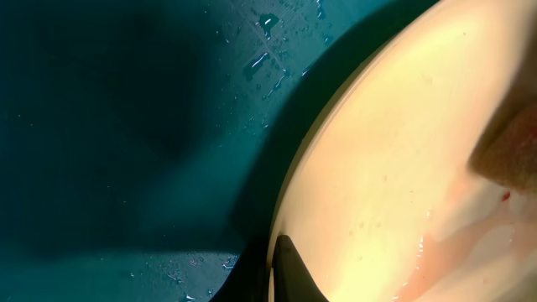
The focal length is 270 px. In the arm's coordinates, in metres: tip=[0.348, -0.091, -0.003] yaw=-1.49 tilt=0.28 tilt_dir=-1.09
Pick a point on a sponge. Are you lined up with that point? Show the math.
Sponge: pixel (513, 143)
Spot straight below the gripper: (264, 241)
Gap right in the picture ≈ 0.104 m
Gap up in the picture ≈ 0.031 m
Picture right, in the arm's axes = (cos(yaw), sin(yaw)) = (cos(-1.49), sin(-1.49)) = (0.081, -0.997)
Picture up, in the arm's axes = (-sin(yaw), cos(yaw)) = (0.997, 0.081)
Move = gap right · picture right + gap up · picture up = 0.104 · (0.081, -0.997) + 0.031 · (0.997, 0.081) = (0.039, -0.101) m
Target = tip + move = (0.348, -0.091) + (0.039, -0.101) = (0.387, -0.192) m
Length of the move = √(0.039² + (-0.101)²) = 0.108 m
Lined up (within 0.02 m)? 0.108 ≥ 0.02, so no
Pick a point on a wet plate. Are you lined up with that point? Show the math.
Wet plate: pixel (394, 168)
Spot straight below the gripper: (264, 241)
Gap right in the picture ≈ 0.049 m
Gap up in the picture ≈ 0.024 m
Picture right, in the arm's axes = (cos(yaw), sin(yaw)) = (cos(-1.49), sin(-1.49)) = (0.081, -0.997)
Picture up, in the arm's axes = (-sin(yaw), cos(yaw)) = (0.997, 0.081)
Move = gap right · picture right + gap up · picture up = 0.049 · (0.081, -0.997) + 0.024 · (0.997, 0.081) = (0.028, -0.047) m
Target = tip + move = (0.348, -0.091) + (0.028, -0.047) = (0.376, -0.138) m
Length of the move = √(0.028² + (-0.047)²) = 0.055 m
Lined up (within 0.02 m)? 0.055 ≥ 0.02, so no
